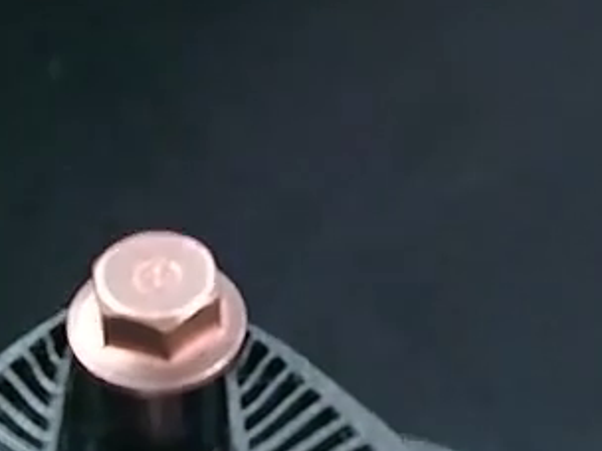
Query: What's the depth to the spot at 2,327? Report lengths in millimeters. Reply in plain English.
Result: The spot at 2,327 appears at a camera distance of 290 mm.
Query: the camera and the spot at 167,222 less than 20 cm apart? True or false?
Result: false
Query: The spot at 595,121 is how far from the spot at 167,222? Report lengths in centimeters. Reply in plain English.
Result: Measured point to point, the spot at 167,222 and the spot at 595,121 are 21.6 cm apart.
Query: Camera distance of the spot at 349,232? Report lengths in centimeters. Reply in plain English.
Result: The spot at 349,232 lies at roughly 35.6 cm from the camera.
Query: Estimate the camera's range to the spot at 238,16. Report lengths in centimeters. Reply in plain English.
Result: The depth of the spot at 238,16 is 40.1 cm.
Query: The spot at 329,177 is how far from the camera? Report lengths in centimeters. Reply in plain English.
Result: The camera sees the spot at 329,177 at a depth of 36.8 cm.
